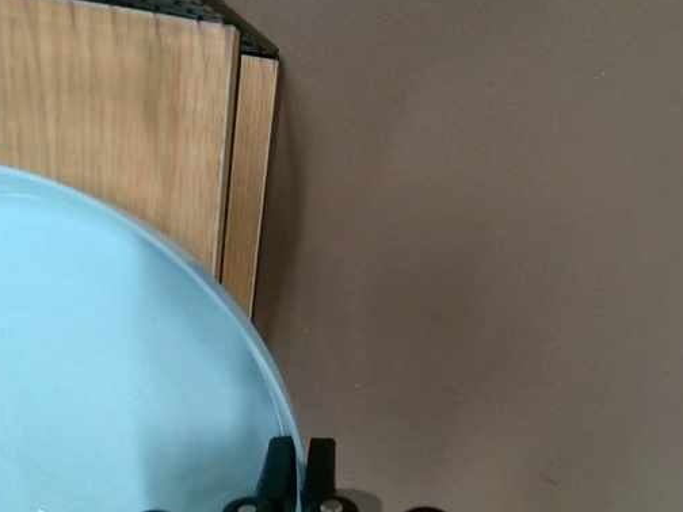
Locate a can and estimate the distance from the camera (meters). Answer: Not in this picture
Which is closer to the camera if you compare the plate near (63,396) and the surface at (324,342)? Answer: The plate near (63,396)
